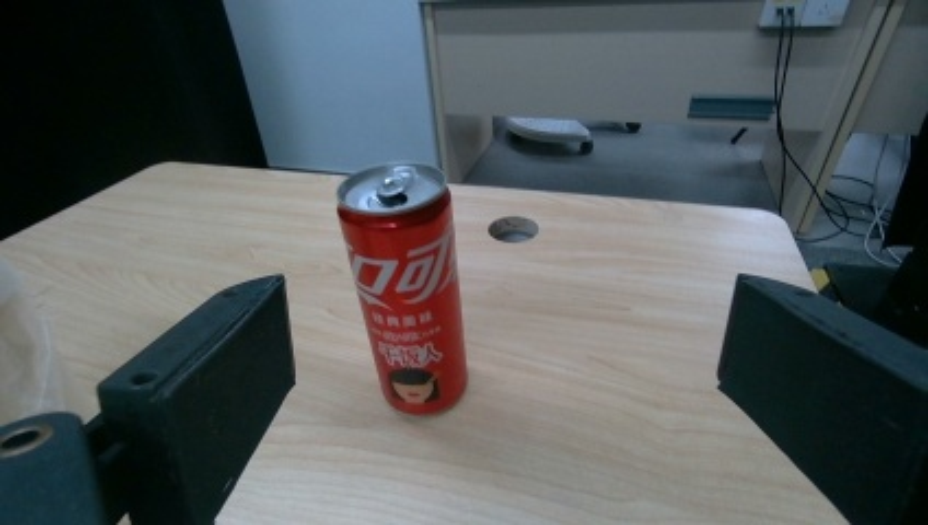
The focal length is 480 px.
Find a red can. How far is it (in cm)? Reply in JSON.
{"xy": [403, 287], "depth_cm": 23.4}
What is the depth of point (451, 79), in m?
1.569
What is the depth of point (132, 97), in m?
1.288
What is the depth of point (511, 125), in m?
2.107
